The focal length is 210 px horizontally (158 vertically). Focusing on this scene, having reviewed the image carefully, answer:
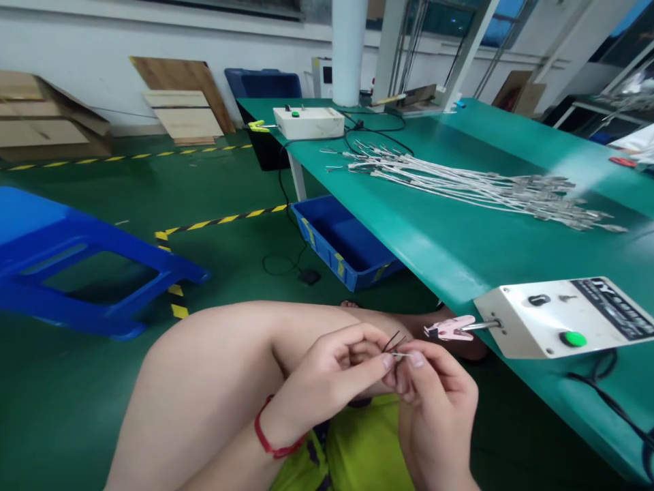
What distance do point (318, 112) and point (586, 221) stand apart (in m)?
0.698

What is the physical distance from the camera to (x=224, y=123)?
6.421ft

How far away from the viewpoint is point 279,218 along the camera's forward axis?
1.334 metres

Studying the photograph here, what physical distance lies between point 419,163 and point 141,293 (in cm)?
110.1

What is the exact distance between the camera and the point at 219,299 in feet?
3.419

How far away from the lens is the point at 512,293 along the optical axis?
0.199 m

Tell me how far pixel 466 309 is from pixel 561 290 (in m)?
0.109

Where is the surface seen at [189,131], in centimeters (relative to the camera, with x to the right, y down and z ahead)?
(-101.9, -115.5, 188.6)

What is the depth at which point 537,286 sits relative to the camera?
8.02 inches

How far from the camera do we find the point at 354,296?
99.8cm

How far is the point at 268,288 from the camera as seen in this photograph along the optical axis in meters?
1.042

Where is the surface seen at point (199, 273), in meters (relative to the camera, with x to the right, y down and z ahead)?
(-0.570, 0.173, 1.129)

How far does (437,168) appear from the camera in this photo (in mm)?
466

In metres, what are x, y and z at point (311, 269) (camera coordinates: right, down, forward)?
(-0.070, 0.158, 1.094)

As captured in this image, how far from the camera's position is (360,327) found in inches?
8.68
